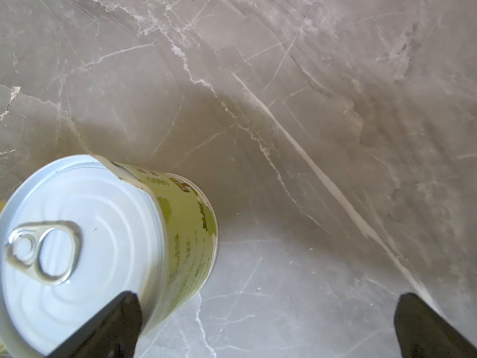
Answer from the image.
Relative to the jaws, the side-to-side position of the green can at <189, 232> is 3cm to the left.
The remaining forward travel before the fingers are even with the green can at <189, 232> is 3cm.
